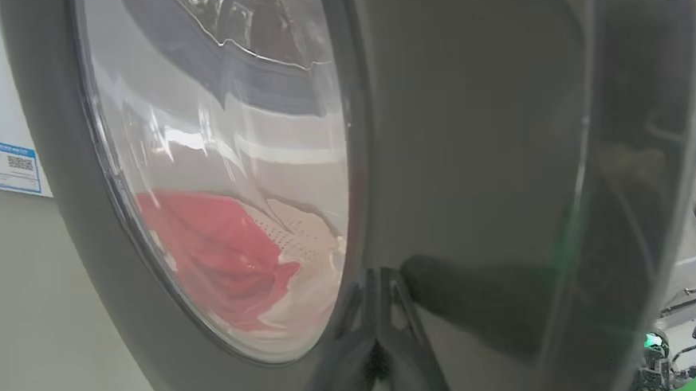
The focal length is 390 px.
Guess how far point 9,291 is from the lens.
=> 57.3 cm
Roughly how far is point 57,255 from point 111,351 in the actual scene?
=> 18.0 cm
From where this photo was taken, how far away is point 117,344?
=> 60.0 cm
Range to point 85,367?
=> 56.3 cm
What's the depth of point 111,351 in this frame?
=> 58.9 cm
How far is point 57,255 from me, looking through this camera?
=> 63.2 cm
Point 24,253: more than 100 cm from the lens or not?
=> No
